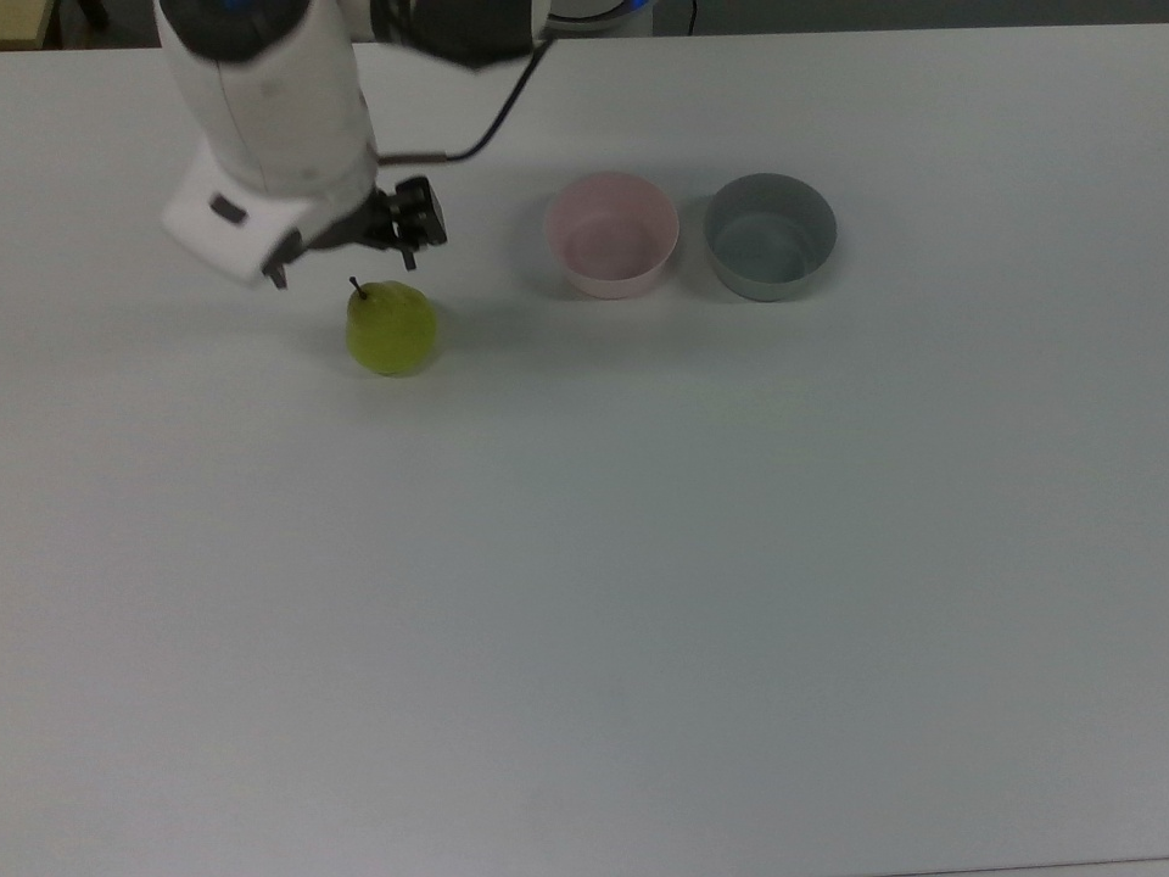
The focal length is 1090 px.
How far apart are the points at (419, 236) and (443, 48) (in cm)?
21.7
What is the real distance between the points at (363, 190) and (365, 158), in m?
0.03
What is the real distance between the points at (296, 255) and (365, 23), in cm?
21.5
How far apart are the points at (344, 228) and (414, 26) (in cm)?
15.7
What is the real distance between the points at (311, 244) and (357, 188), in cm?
7.1
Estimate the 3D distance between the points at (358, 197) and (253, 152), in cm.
9.5
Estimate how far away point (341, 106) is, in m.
0.55
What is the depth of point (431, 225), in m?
0.75
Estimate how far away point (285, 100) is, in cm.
51.5
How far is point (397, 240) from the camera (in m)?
0.76
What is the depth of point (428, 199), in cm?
74.1
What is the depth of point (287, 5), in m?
0.48
